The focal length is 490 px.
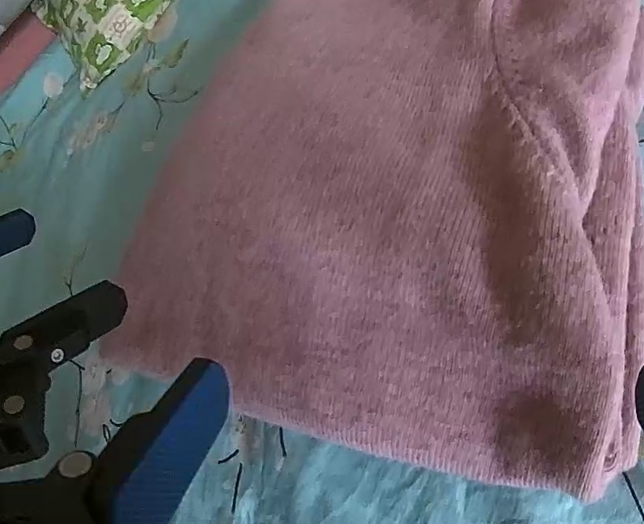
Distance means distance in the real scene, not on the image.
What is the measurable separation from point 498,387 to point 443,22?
166mm

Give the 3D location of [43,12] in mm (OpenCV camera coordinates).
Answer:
(-387, -306, 505)

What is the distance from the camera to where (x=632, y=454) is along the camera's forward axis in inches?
4.97

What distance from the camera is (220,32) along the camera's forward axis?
1.238 ft

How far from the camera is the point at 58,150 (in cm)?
40.8

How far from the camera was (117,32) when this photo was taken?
1.453 ft

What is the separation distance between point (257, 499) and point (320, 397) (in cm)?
6.2

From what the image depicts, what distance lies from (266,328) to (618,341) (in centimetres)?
11.2

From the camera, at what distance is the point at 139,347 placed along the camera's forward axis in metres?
0.203

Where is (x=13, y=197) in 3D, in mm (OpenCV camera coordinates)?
(-300, -52, 397)

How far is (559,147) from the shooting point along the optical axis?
141 mm

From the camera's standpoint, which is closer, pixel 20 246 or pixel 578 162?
pixel 578 162

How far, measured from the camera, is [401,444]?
0.463ft

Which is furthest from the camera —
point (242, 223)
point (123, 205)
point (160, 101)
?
point (160, 101)

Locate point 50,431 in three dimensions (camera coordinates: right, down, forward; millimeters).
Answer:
(-164, 99, 242)

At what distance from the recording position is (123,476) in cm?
7.3

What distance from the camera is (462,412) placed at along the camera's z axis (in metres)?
0.136

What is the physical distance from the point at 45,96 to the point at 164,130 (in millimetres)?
275

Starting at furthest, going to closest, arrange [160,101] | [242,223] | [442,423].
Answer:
[160,101], [242,223], [442,423]

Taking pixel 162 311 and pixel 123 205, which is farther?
pixel 123 205

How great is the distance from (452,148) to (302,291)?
72mm

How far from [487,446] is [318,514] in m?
0.074

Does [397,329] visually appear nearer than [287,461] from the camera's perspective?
Yes
